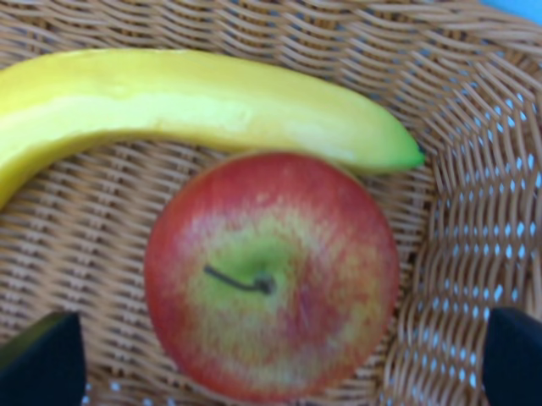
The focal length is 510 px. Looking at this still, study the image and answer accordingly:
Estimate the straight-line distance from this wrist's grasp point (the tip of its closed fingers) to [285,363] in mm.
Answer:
26

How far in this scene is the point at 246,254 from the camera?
139 millimetres

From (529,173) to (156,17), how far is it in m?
0.14

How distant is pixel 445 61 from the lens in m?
0.18

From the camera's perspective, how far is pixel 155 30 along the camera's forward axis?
19.8cm

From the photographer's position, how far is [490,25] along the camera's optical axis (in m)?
0.17

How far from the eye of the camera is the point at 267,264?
140 millimetres

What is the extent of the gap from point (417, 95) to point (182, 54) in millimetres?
89

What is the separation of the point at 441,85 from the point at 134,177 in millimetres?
124

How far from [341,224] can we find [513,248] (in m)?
0.07

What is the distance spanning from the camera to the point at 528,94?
0.18m

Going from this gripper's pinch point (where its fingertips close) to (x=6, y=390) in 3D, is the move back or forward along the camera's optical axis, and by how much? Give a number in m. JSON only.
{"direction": "back", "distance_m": 0.027}

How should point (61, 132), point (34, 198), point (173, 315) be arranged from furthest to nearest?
point (34, 198) > point (61, 132) > point (173, 315)

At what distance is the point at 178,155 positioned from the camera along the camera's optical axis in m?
0.21

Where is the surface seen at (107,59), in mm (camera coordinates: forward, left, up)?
(180, 57, 50)

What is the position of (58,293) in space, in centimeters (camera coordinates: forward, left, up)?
(20.7, 8.6, -3.5)

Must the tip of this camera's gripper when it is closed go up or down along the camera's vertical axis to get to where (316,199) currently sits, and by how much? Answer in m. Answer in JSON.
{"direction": "up", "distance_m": 0.031}

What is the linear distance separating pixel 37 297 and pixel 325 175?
13.1 cm

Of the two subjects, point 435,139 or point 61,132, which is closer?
point 61,132

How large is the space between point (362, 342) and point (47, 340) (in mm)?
82

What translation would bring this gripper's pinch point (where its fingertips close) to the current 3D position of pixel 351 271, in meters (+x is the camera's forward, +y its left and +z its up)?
(0.022, -0.019, 0.012)

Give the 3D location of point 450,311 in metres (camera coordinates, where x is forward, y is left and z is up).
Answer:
(0.196, -0.067, -0.040)

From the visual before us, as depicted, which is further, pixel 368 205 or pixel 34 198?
pixel 34 198

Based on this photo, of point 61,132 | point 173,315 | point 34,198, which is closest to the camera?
point 173,315

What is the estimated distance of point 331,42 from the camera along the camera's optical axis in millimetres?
185

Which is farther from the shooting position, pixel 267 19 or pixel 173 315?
pixel 267 19

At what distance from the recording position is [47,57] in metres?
0.18
